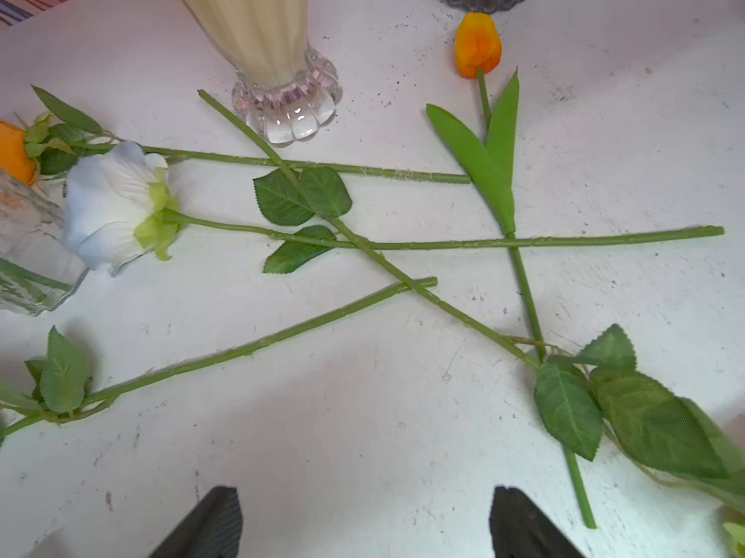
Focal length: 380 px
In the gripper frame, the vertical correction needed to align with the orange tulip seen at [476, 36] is 5 inches up.
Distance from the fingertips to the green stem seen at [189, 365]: 8 inches.
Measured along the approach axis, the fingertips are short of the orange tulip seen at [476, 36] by 11 inches.
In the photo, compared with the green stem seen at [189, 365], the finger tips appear lower.
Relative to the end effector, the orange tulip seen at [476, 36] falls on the right.
